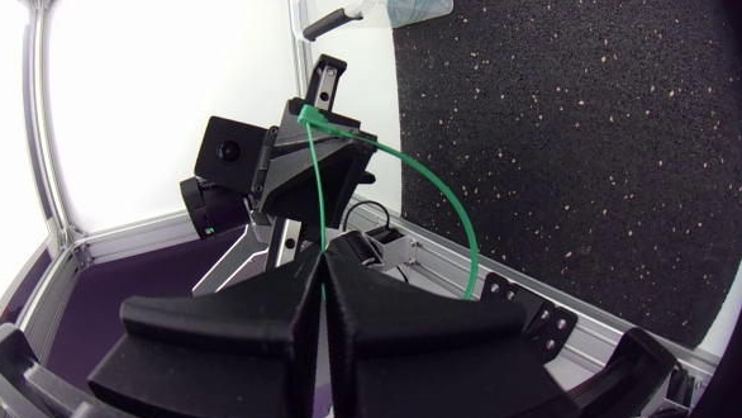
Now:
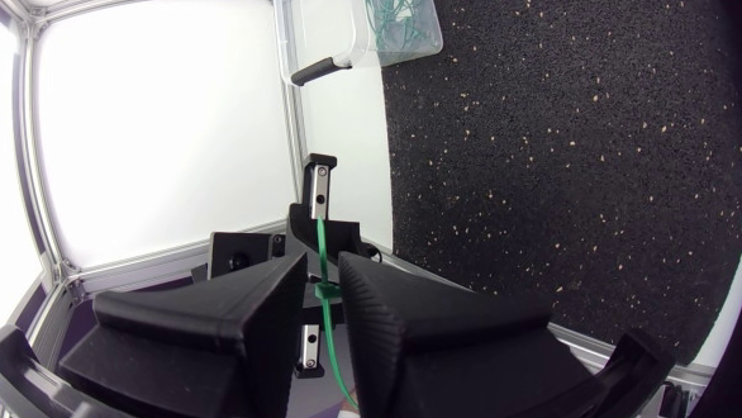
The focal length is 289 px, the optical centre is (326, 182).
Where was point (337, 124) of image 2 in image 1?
[348, 87]
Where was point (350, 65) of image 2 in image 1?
[361, 15]
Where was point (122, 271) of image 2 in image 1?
[128, 235]
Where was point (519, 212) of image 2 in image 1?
[529, 171]
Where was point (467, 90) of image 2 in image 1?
[477, 49]
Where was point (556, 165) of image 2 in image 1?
[565, 124]
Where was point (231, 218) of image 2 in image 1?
hidden
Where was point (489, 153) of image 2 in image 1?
[498, 112]
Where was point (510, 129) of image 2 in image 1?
[520, 88]
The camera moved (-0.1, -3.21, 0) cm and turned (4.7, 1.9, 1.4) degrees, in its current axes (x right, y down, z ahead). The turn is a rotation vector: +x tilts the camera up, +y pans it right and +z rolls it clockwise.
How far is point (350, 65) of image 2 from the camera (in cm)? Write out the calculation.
Same point in image 1: (361, 15)
Lens distortion: too large to triangulate
Estimated depth ≈ 27.8 cm
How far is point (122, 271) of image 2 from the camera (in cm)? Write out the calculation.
Same point in image 1: (128, 235)
Lens distortion: too large to triangulate
Estimated depth ≈ 58.5 cm
